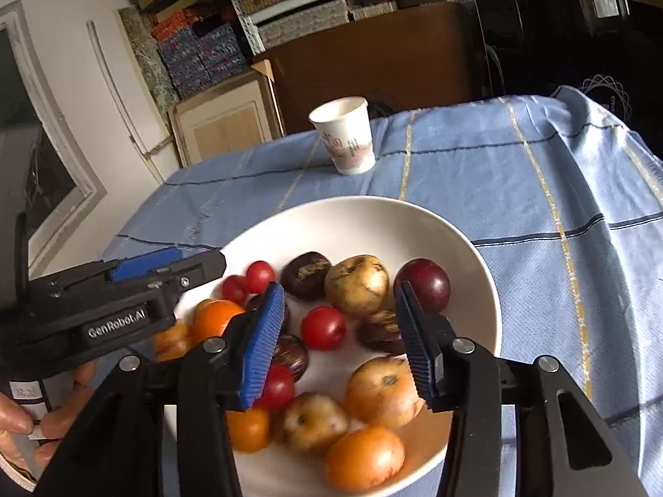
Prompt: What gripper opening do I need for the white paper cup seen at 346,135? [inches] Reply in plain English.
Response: Edge to edge, the white paper cup seen at 346,135 spans 2.4 inches.

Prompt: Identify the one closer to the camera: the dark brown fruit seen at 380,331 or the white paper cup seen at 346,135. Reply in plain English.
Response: Looking at the dark brown fruit seen at 380,331 and the white paper cup seen at 346,135, the camera sits closer to the dark brown fruit.

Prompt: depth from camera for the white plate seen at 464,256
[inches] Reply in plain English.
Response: The white plate seen at 464,256 is at a depth of 7.6 inches.

